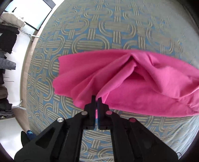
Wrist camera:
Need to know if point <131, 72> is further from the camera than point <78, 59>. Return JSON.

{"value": false}

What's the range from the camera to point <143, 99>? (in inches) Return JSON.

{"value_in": 4.5}

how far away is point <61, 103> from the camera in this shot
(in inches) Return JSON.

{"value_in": 7.2}

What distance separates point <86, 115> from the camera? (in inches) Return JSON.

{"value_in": 2.8}

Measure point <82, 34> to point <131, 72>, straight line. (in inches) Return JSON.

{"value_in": 6.6}

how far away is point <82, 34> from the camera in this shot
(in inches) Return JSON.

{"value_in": 7.4}

